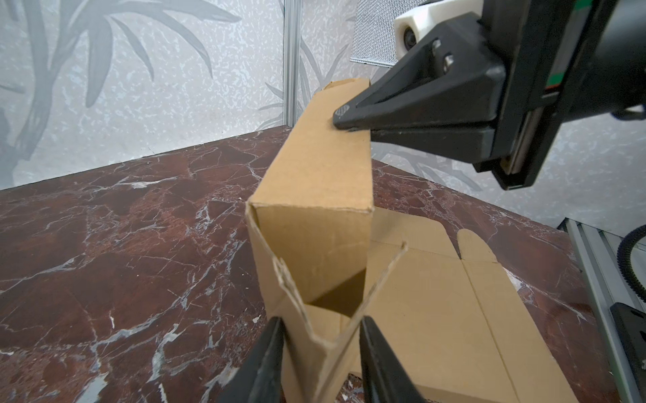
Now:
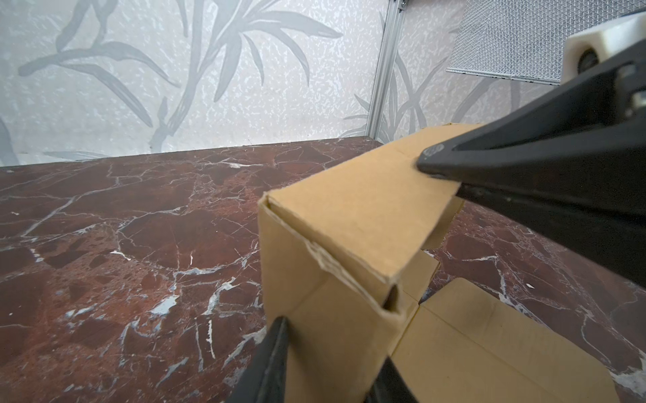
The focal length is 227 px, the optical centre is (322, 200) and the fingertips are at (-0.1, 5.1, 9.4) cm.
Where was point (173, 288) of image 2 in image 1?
[96, 366]
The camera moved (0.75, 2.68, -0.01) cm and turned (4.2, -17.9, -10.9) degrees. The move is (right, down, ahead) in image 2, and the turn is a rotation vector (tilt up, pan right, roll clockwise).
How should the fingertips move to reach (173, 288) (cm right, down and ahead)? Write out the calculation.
Match in image 1: (96, 366)
Lens distortion: small, but non-square pixels can throw off triangulation
Depth by eye: about 21.7 cm
Right of the camera: about -14.3 cm
Down from the camera: about 7.9 cm
From the fingertips = (right, down, depth) - fingertips = (-14.3, 7.9, 21.7) - (-0.1, 5.1, 9.4) = (-14.2, 2.8, 12.3) cm
Between the fingers? no
